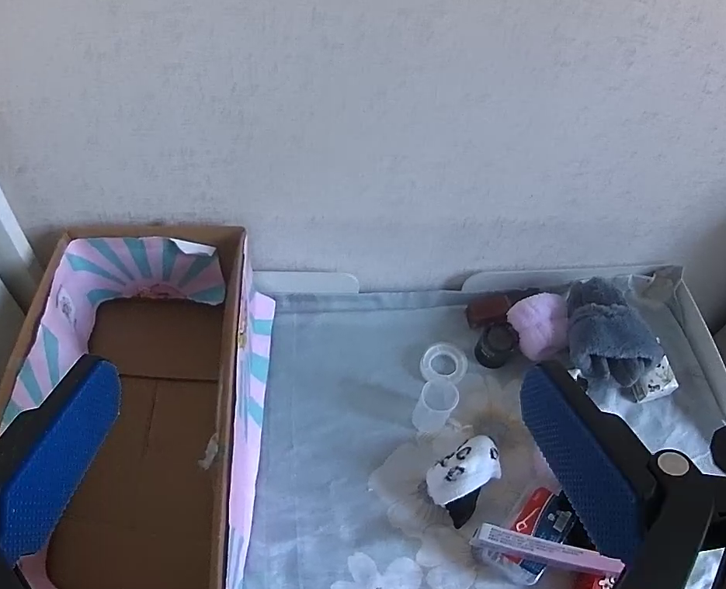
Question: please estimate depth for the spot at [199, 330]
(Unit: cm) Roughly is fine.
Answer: 43 cm.

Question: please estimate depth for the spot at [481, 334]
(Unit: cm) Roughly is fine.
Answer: 48 cm.

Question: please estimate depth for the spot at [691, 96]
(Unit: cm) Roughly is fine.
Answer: 30 cm.

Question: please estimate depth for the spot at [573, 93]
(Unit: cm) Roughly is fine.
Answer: 30 cm.

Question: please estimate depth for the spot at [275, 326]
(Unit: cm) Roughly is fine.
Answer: 46 cm.

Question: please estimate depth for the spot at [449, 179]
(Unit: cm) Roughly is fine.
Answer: 35 cm.

